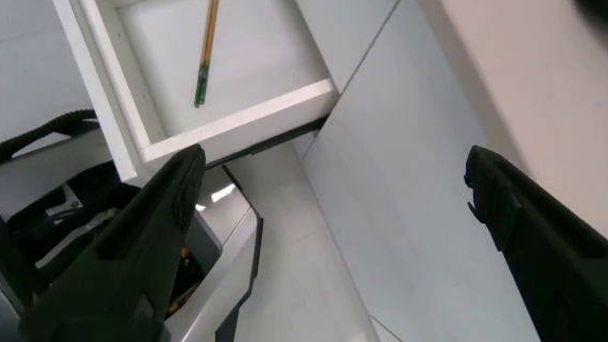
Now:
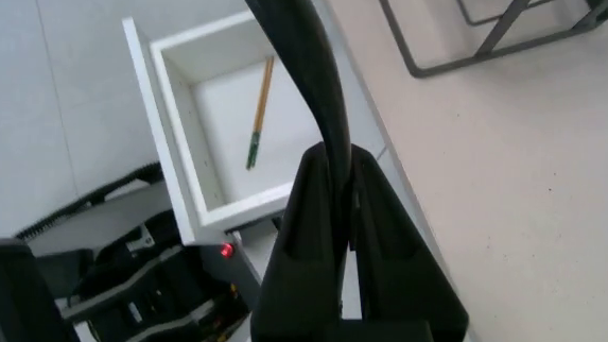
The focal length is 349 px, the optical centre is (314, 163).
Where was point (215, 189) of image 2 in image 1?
[158, 127]
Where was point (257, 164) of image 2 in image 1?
[207, 100]
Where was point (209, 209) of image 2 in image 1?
[153, 142]
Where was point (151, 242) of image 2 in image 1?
[78, 205]
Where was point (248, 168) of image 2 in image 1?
[197, 105]
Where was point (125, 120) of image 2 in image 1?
[34, 72]
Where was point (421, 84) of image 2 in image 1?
out of view
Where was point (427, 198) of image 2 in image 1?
[474, 38]
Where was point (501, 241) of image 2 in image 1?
[566, 92]
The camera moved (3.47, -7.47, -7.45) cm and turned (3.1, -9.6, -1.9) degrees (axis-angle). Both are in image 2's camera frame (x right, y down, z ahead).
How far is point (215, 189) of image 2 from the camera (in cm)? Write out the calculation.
Same point in image 1: (158, 127)
Lens distortion: small
Corrected for the turn = (158, 127) rotated by (-3.1, 9.6, 1.9) degrees = (225, 144)
Disparity in y = 144 − 189 = -45 px
Pixels from centre = 144 − 163 = -19 px
Depth = (focal length × move down − pixels from centre × move ahead) / disparity = (349 × (-7.47) − (-19) × (-7.45)) / (-45) = (-2607.03 − 141.55) / (-45) = -2748.58 / (-45) = 61.1 cm
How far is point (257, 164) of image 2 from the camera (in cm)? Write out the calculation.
Same point in image 1: (207, 100)
Lens distortion: small
Corrected for the turn = (207, 100) rotated by (-3.1, 9.6, 1.9) degrees = (271, 119)
Disparity in y = 119 − 164 = -45 px
Pixels from centre = 119 − 163 = -44 px
Depth = (focal length × move down − pixels from centre × move ahead) / disparity = (349 × (-7.47) − (-44) × (-7.45)) / (-45) = (-2607.03 − 327.8) / (-45) = -2934.83 / (-45) = 65.2 cm
